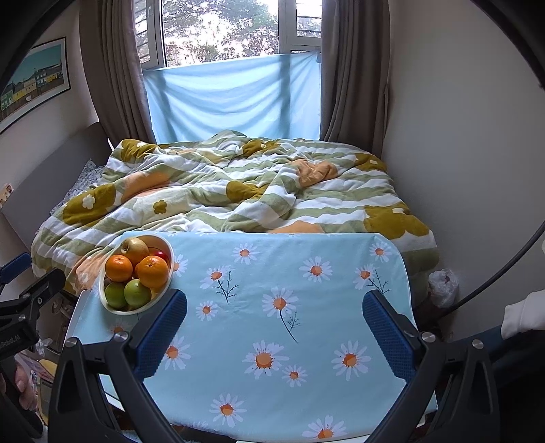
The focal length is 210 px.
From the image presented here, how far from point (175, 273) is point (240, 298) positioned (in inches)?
5.87

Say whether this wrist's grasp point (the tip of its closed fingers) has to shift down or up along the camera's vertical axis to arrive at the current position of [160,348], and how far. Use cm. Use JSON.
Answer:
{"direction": "down", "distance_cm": 1.8}

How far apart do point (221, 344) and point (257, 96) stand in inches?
59.32

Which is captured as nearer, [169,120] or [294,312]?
[294,312]

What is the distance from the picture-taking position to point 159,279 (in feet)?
1.045

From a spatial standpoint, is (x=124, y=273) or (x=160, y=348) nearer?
(x=160, y=348)

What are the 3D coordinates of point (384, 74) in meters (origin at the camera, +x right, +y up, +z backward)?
(0.692, 0.980, -0.874)

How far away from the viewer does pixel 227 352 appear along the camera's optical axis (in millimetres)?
286

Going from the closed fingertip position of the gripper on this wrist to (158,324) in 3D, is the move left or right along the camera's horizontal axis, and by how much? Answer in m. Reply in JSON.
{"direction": "left", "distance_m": 0.054}

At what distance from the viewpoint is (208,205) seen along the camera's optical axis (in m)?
0.829

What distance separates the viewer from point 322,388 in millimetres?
240

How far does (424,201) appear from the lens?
814 millimetres

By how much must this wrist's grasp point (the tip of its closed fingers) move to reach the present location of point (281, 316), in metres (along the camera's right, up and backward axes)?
(0.013, -0.103, -0.201)

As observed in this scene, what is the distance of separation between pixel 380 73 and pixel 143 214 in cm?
153.8

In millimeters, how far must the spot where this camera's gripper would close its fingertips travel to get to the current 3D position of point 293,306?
234

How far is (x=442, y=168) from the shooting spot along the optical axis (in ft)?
2.127

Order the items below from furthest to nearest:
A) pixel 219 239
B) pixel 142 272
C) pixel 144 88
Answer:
pixel 144 88
pixel 219 239
pixel 142 272

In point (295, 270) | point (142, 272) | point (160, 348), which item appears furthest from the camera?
point (295, 270)

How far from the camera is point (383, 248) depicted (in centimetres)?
41.7

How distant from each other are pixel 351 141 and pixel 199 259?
1.350m

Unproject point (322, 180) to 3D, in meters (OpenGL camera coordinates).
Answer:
(0.231, 0.242, -0.930)

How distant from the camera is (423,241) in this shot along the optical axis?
519 millimetres

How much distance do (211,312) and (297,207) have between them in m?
0.577

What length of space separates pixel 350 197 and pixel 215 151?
0.763 m

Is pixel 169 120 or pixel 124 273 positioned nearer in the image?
pixel 124 273

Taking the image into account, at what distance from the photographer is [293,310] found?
338 millimetres

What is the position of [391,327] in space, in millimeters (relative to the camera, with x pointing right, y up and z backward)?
(54, -43, -78)
